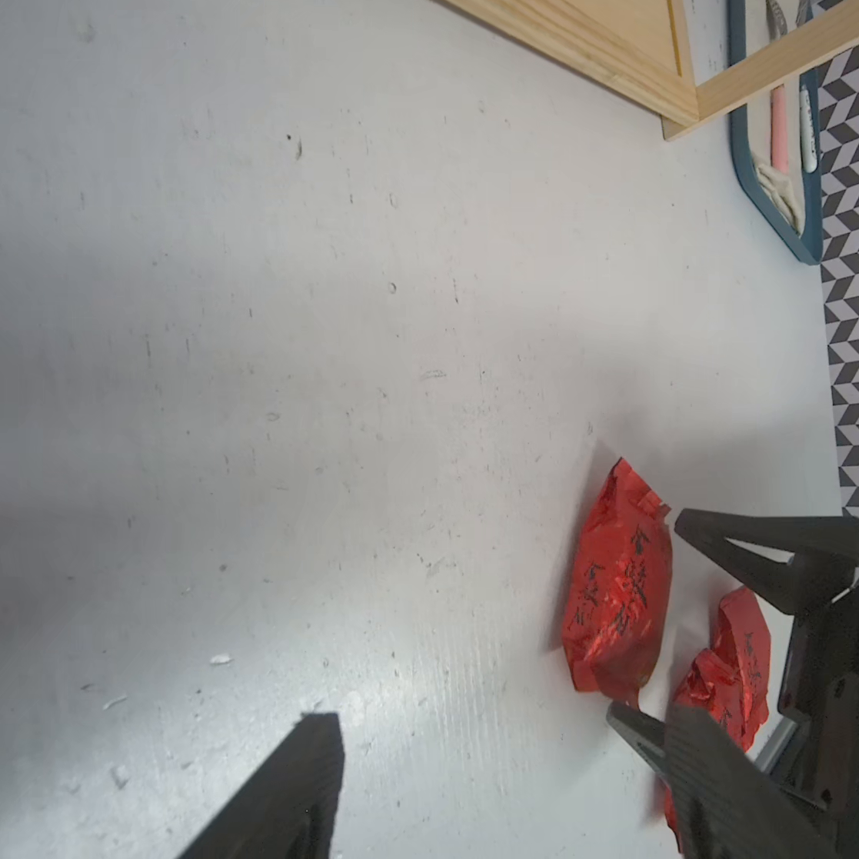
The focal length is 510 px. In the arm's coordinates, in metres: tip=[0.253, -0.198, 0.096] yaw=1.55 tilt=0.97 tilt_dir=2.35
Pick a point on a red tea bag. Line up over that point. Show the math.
Red tea bag: pixel (624, 556)
Going straight down, the gripper lands at: (288, 649)
Error right in the image: about 0.142 m
Error up in the image: about 0.020 m
Image right, in the arm's axes = (cos(yaw), sin(yaw)) = (cos(1.55), sin(1.55)) = (0.021, 1.000)
Image up, in the arm's axes = (-sin(yaw), cos(yaw)) = (-1.000, 0.021)
Move = error right * image right + error up * image up = 0.142 * (0.021, 1.000) + 0.020 * (-1.000, 0.021) = (-0.017, 0.142) m
Target = tip + move = (0.253, -0.198) + (-0.017, 0.142) = (0.236, -0.056) m
Length of the move = sqrt((-0.017)^2 + 0.142^2) = 0.143 m
Lined up before moving (within 0.02 m)? 0.143 >= 0.02, so no
